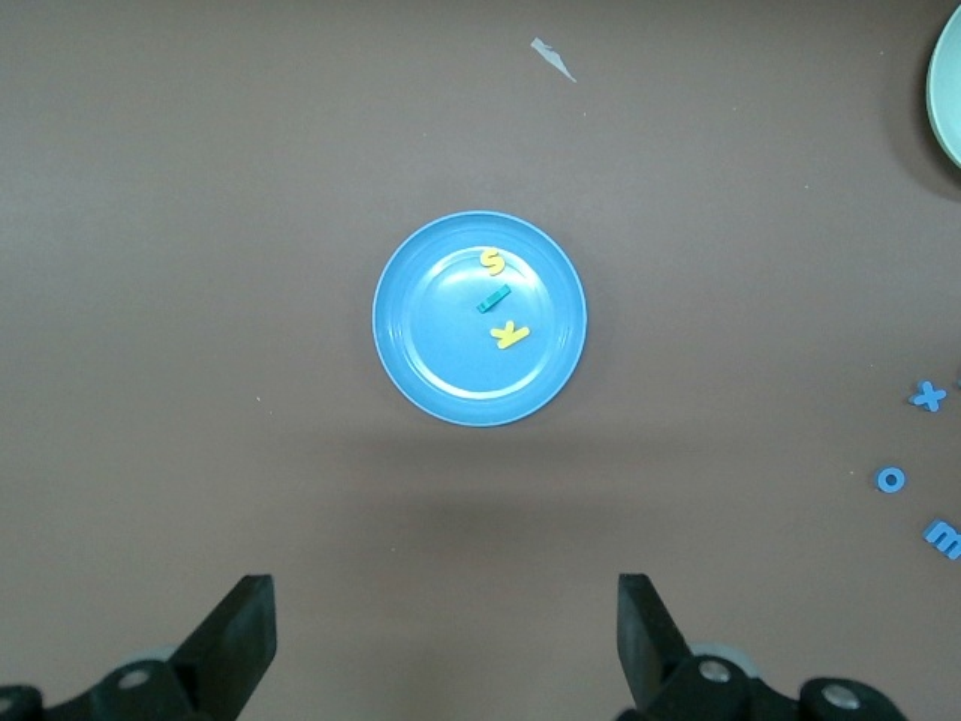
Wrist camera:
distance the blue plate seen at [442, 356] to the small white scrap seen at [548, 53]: 29.8 cm
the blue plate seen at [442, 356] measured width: 19.8 cm
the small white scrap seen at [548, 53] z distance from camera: 53.4 cm
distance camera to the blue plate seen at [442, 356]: 55.7 cm
